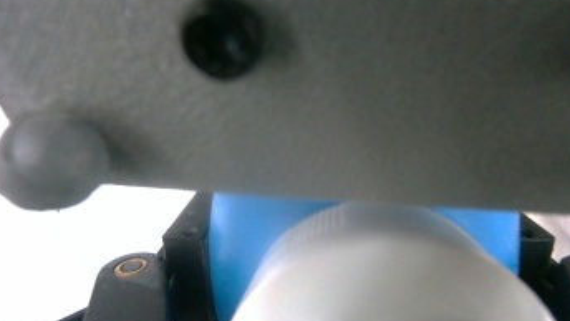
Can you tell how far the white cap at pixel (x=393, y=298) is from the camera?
Its depth is about 5.2 centimeters.
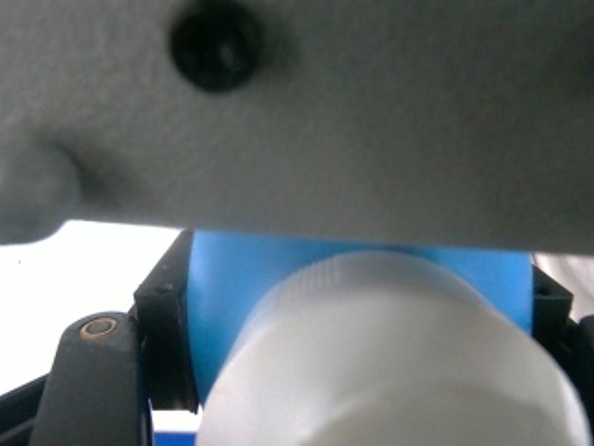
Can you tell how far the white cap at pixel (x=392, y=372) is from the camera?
Its depth is about 5.2 centimeters.
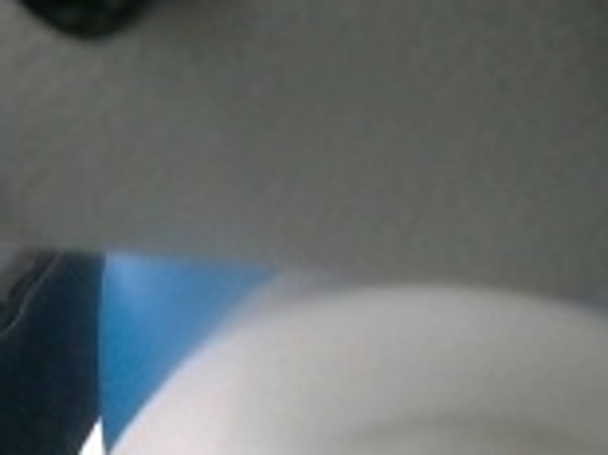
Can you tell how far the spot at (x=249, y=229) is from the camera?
Its depth is about 6.3 centimeters.
